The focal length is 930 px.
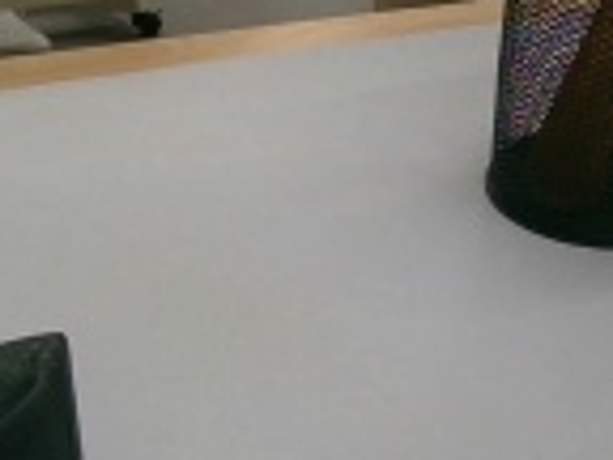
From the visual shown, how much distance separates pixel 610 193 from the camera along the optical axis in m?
0.312

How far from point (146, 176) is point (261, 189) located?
0.150ft

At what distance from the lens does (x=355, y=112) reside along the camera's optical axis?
42.1cm

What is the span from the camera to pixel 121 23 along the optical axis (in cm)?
219.4

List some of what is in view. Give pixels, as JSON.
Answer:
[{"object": "mesh cup", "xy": [610, 100]}]

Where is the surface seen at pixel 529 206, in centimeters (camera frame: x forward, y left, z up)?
(32.8, -8.1, 0.8)

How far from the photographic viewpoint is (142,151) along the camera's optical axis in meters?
0.389

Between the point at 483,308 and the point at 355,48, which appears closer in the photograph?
the point at 483,308

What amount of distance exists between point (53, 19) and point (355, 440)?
6.694 ft

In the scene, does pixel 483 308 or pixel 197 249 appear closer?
pixel 483 308

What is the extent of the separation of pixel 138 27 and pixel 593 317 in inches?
79.28

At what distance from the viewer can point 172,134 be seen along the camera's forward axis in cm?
40.2

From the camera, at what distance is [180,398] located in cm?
25.8

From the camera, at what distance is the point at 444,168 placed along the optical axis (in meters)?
0.375

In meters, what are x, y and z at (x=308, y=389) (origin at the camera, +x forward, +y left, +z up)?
(0.258, -0.001, -0.045)

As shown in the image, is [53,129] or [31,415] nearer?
[31,415]

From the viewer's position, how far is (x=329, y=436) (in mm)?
242

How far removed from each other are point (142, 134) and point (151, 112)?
0.074ft
